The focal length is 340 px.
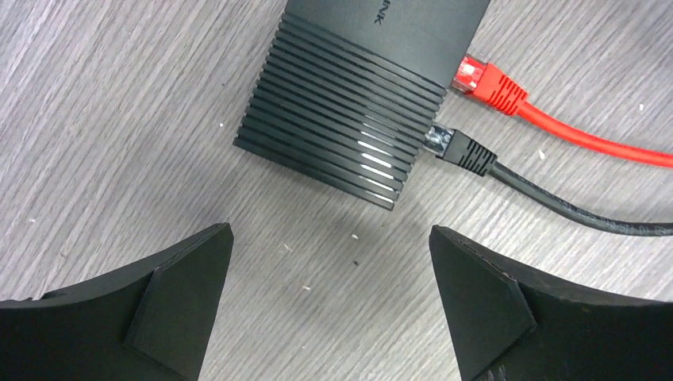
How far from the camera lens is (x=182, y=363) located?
10.3cm

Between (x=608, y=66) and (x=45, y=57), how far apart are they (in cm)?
24.2

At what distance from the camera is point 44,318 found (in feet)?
0.179

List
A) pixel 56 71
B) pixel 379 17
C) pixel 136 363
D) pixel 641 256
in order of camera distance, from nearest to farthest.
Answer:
pixel 136 363 → pixel 379 17 → pixel 56 71 → pixel 641 256

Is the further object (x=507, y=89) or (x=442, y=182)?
(x=442, y=182)

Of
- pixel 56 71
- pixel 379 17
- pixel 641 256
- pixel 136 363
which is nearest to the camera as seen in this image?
pixel 136 363

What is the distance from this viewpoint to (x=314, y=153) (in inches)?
5.00

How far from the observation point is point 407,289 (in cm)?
17.0

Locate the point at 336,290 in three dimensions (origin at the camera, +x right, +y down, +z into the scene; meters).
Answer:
(0.000, 0.049, 0.168)

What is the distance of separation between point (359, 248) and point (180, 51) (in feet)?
0.382

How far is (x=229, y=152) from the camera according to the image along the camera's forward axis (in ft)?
0.498

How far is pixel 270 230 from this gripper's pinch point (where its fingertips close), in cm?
3.0

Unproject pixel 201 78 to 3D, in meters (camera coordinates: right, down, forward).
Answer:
(-0.057, -0.048, 0.145)

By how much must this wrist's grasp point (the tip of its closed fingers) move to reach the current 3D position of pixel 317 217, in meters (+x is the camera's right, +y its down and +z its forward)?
(-0.006, -0.006, 0.011)

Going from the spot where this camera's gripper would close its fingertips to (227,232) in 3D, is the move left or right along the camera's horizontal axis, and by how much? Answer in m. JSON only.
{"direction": "left", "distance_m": 0.043}

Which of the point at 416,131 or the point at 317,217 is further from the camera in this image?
the point at 317,217

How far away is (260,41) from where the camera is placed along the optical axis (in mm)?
143

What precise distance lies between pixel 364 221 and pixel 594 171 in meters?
0.112

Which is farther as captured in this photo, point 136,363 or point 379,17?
point 379,17

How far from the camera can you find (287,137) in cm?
12.5

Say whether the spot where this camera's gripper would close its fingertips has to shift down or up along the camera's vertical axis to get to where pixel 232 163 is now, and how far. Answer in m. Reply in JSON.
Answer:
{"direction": "up", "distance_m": 0.030}

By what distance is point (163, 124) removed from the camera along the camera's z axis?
0.485ft

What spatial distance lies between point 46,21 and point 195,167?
0.081 meters

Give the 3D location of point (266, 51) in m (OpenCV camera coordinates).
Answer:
(-0.029, -0.059, 0.144)

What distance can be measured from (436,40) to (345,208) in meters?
0.079

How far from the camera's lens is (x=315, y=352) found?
0.175 m

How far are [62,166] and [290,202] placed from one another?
101mm
